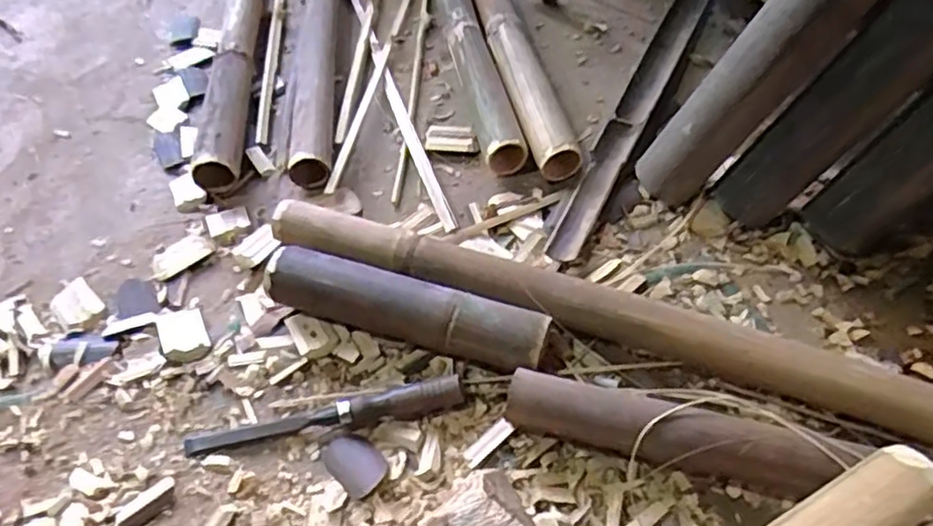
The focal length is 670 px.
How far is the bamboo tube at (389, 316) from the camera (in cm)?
62.1
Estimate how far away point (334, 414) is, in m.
0.570
